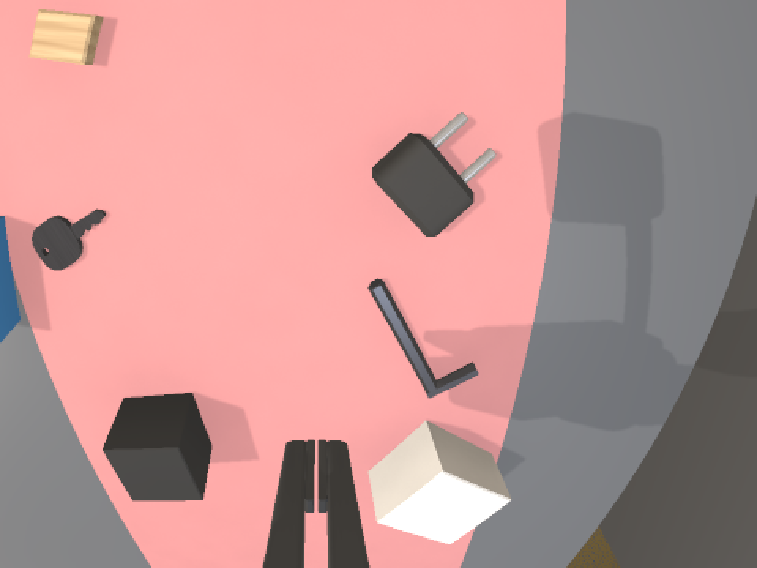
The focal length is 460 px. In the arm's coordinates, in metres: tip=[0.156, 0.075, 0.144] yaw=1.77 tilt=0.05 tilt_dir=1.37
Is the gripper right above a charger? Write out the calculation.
Charger: pixel (428, 179)
Where the gripper would land: (307, 294)
Error right in the picture ≈ 0.043 m
Error up in the picture ≈ 0.058 m
Picture right, in the arm's axes = (cos(yaw), sin(yaw)) = (cos(1.77), sin(1.77)) = (-0.198, 0.980)
Picture up, in the arm's axes = (-sin(yaw), cos(yaw)) = (-0.980, -0.198)
Move = error right × picture right + error up × picture up = 0.043 × (-0.198, 0.980) + 0.058 × (-0.980, -0.198) = (-0.065, 0.031) m
Goal = tip + move = (0.156, 0.075) + (-0.065, 0.031) = (0.091, 0.106) m
Length of the move = √((-0.065)² + 0.031²) = 0.072 m
Lined up (within 0.02 m)? 0.072 ≥ 0.02, so no
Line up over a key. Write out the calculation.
Key: pixel (63, 239)
Where the gripper would land: (307, 294)
Error right in the picture ≈ -0.109 m
Error up in the picture ≈ 0.031 m
Picture right, in the arm's axes = (cos(yaw), sin(yaw)) = (cos(1.77), sin(1.77)) = (-0.198, 0.980)
Picture up, in the arm's axes = (-sin(yaw), cos(yaw)) = (-0.980, -0.198)
Move = error right × picture right + error up × picture up = -0.109 × (-0.198, 0.980) + 0.031 × (-0.980, -0.198) = (-0.009, -0.113) m
Goal = tip + move = (0.156, 0.075) + (-0.009, -0.113) = (0.147, -0.038) m
Length of the move = √((-0.009)² + (-0.113)²) = 0.113 m
Lined up before the move (within 0.02 m)? 0.113 ≥ 0.02, so no
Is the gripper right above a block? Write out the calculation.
Block: pixel (437, 485)
Where the gripper would land: (307, 294)
Error right in the picture ≈ 0.064 m
Error up in the picture ≈ -0.089 m
Picture right, in the arm's axes = (cos(yaw), sin(yaw)) = (cos(1.77), sin(1.77)) = (-0.198, 0.980)
Picture up, in the arm's axes = (-sin(yaw), cos(yaw)) = (-0.980, -0.198)
Move = error right × picture right + error up × picture up = 0.064 × (-0.198, 0.980) + (-0.089) × (-0.980, -0.198) = (0.075, 0.080) m
Goal = tip + move = (0.156, 0.075) + (0.075, 0.080) = (0.231, 0.155) m
Length of the move = √(0.075² + 0.080²) = 0.110 m
Lined up (within 0.02 m)? 0.110 ≥ 0.02, so no
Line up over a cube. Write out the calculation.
Cube: pixel (160, 448)
Where the gripper would land: (307, 294)
Error right in the picture ≈ -0.069 m
Error up in the picture ≈ -0.057 m
Picture right, in the arm's axes = (cos(yaw), sin(yaw)) = (cos(1.77), sin(1.77)) = (-0.198, 0.980)
Picture up, in the arm's axes = (-sin(yaw), cos(yaw)) = (-0.980, -0.198)
Move = error right × picture right + error up × picture up = -0.069 × (-0.198, 0.980) + (-0.057) × (-0.980, -0.198) = (0.070, -0.056) m
Goal = tip + move = (0.156, 0.075) + (0.070, -0.056) = (0.226, 0.019) m
Length of the move = √(0.070² + (-0.056)²) = 0.090 m
Lined up before the move (within 0.02 m)? 0.090 ≥ 0.02, so no
